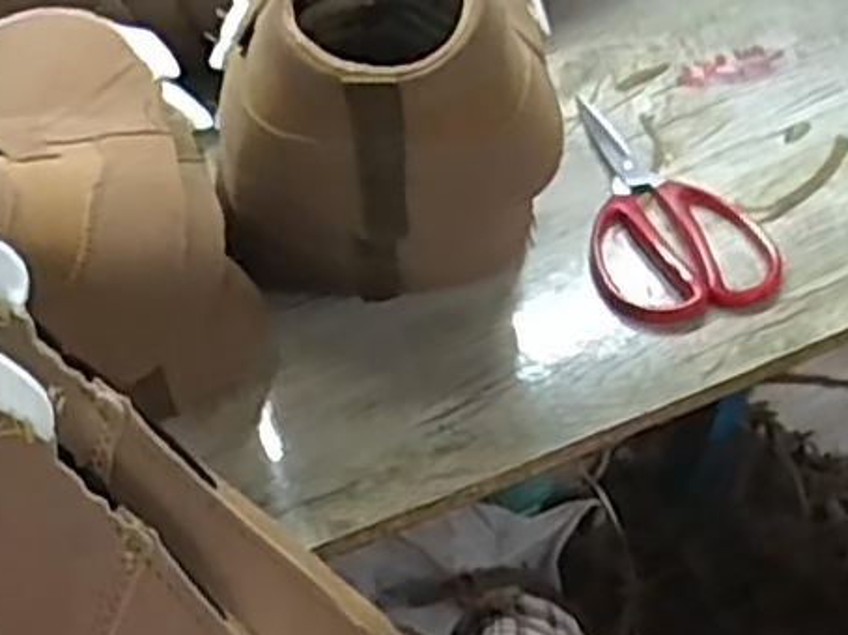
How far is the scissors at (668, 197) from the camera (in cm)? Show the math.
Edge pixels: (578, 115), (783, 263)
Physical size across the line of sight: about 14.9 cm
Size in the image = sqrt((783 - 578)^2 + (263 - 115)^2) = 253 px
Focal length: about 1130 px
Depth = focal length * physical size / size in the image = 1130 * 14.9 / 253 = 66.5 cm
